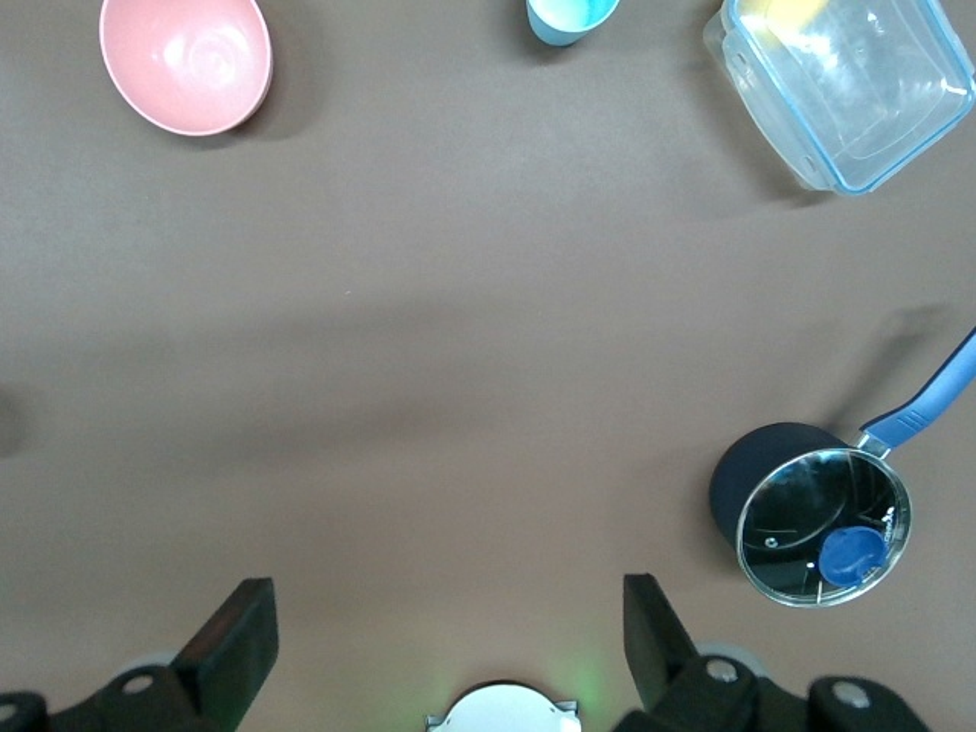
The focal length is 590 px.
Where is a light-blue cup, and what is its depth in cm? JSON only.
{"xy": [557, 29], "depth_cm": 48.5}
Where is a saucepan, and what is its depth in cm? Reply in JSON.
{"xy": [812, 507], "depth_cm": 60.8}
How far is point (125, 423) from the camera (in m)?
0.617
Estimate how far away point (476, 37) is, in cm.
52.7
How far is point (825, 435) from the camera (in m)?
0.598
